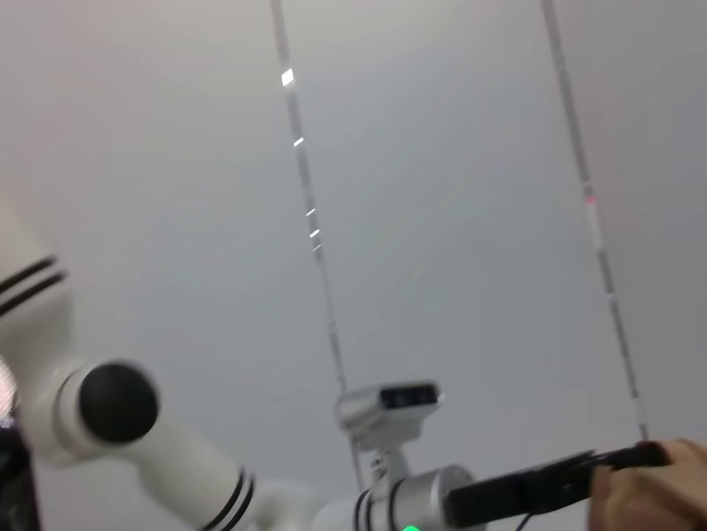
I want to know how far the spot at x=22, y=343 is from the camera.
It's roughly 19 inches from the lens.

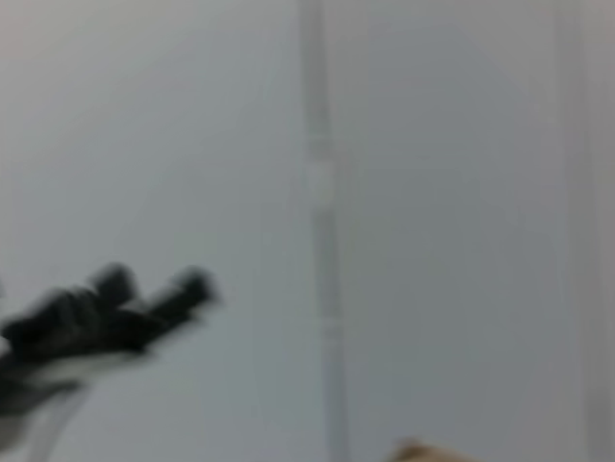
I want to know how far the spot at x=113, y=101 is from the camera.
It's roughly 34 inches from the lens.

